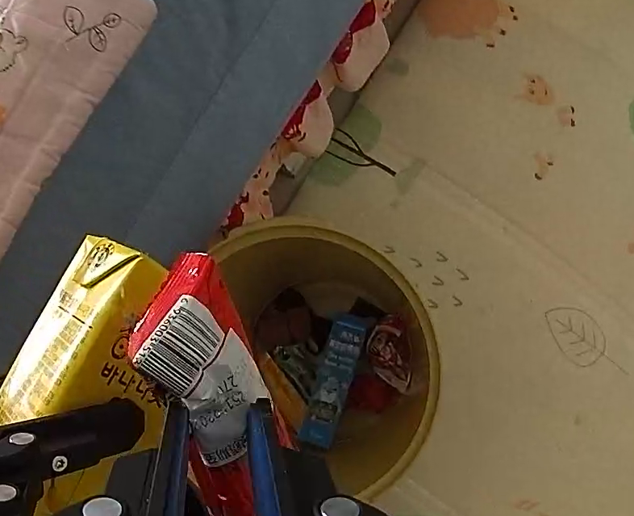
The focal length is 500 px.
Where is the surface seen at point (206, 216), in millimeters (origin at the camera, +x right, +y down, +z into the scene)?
(-110, -43, 489)

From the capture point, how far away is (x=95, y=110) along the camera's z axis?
296 mm

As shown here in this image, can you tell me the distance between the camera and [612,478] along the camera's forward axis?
1.961ft

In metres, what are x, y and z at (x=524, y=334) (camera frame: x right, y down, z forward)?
(0.300, 0.102, 0.658)

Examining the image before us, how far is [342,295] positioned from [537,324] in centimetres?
28.9

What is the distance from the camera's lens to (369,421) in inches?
25.50

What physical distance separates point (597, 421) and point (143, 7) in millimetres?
737

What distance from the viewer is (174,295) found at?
0.392 ft

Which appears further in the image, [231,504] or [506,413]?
[506,413]

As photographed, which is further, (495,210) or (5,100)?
(495,210)

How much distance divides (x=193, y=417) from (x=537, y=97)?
750mm

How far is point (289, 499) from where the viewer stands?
0.267 feet

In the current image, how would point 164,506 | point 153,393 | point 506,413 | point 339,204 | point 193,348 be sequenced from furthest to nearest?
point 339,204 → point 506,413 → point 153,393 → point 193,348 → point 164,506

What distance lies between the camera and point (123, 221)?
0.387m

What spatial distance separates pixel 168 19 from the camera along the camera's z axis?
0.989 feet

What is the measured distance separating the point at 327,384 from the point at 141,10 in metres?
0.493

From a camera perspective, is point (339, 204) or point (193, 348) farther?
point (339, 204)

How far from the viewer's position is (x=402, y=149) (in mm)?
724

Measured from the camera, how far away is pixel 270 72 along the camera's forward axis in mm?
436

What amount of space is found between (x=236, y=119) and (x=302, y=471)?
1.280 feet

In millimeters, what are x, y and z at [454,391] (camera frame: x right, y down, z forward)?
(200, 181, 665)

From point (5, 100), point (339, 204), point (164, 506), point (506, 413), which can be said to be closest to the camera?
point (164, 506)

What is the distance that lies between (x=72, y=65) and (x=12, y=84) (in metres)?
0.040
